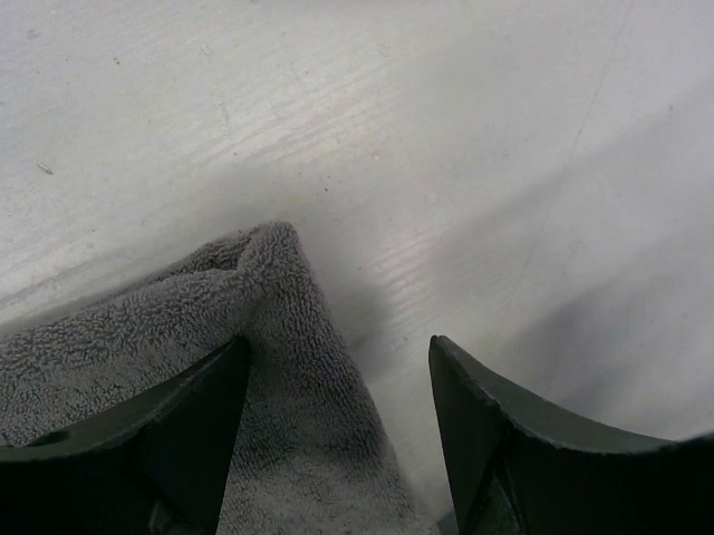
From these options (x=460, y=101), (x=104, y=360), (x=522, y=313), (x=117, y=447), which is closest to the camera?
(x=117, y=447)

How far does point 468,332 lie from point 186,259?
11.6cm

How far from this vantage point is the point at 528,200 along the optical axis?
0.600ft

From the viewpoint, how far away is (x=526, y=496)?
67mm

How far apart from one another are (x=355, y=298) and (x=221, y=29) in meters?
0.106

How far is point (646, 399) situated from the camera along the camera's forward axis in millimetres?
218

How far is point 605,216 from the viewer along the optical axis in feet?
0.635

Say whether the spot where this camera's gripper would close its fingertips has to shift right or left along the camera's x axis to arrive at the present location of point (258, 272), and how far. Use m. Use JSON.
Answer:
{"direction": "left", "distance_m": 0.026}

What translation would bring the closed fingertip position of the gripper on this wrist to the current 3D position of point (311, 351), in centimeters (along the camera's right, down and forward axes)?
(-1.0, 0.4, 0.4)

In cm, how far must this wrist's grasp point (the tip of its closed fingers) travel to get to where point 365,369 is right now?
3.5

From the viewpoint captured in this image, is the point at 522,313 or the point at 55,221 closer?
the point at 55,221

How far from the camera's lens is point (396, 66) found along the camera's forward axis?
16.0 centimetres

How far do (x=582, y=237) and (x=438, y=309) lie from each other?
0.242 ft

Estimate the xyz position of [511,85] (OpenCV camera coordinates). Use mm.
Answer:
(59, -74, 172)

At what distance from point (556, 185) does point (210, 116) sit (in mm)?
141

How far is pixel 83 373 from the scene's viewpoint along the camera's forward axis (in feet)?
0.472

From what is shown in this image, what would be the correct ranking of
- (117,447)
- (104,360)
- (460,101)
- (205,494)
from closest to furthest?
(117,447) → (205,494) → (104,360) → (460,101)

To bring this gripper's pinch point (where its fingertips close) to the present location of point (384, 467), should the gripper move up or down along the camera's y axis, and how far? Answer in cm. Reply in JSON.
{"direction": "down", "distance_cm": 5.4}

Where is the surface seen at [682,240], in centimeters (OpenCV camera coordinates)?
(15.3, -1.5, 20.6)

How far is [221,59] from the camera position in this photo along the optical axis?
146 millimetres

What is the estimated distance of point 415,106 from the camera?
0.540ft

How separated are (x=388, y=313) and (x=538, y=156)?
3.56 inches

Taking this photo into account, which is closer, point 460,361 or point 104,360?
point 460,361

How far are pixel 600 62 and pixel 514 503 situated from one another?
182mm

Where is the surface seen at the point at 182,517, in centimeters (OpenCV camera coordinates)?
(-3.8, 5.2, 9.0)

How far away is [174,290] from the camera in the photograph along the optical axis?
0.456ft

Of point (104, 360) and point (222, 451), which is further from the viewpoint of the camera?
point (104, 360)
